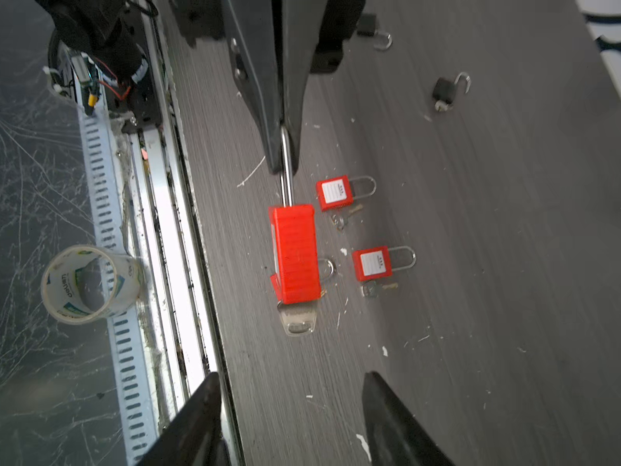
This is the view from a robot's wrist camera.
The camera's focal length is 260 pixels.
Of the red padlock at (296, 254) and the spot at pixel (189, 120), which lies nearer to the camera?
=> The red padlock at (296, 254)
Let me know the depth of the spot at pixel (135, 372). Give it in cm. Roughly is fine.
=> Around 32 centimetres
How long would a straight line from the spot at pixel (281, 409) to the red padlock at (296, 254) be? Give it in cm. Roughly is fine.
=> Around 29 centimetres
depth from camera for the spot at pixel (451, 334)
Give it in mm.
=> Around 373 millimetres
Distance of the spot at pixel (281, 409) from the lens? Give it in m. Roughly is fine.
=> Around 0.33 metres
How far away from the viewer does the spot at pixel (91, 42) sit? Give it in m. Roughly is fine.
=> Around 0.29 metres
